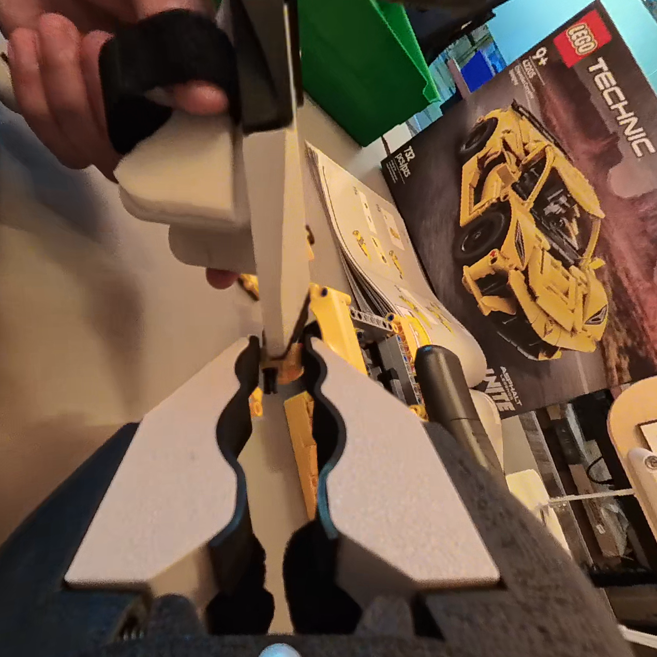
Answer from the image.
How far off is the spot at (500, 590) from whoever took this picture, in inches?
Estimated at 2.4 inches.
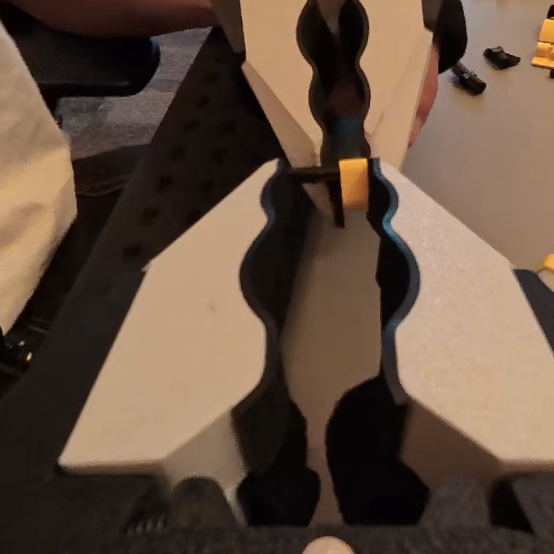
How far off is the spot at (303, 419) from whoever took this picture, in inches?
Estimated at 8.0 inches.
